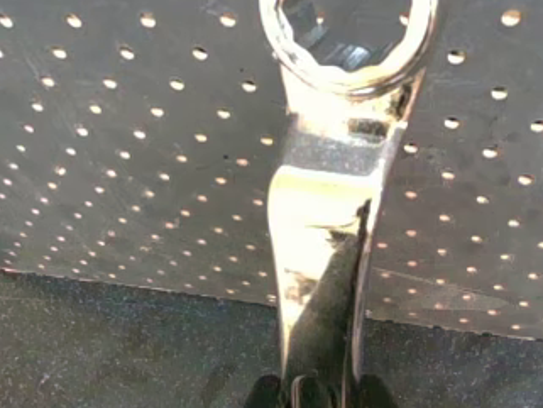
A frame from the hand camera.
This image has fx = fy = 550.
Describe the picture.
A shiny metal wrench with a ring-shaped end is seen up close between dark gripper tips, in front of a grey panel full of small holes and a dark speckled surface.
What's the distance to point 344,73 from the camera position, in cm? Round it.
Approximately 8 centimeters.
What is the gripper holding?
It appears to be holding a shiny metal wrench by its handle.
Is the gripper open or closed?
It looks closed around the object between its fingers.
